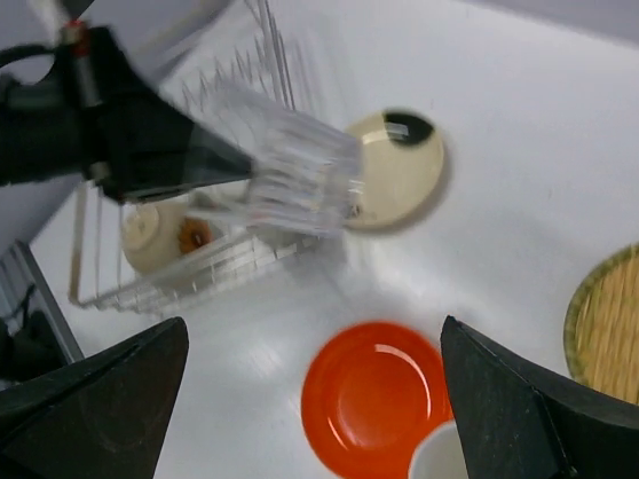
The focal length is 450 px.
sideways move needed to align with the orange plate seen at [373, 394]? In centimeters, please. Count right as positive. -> 5
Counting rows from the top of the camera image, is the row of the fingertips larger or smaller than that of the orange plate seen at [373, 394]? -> smaller
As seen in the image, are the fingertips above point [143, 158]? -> no
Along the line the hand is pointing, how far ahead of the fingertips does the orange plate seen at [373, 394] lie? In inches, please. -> 4
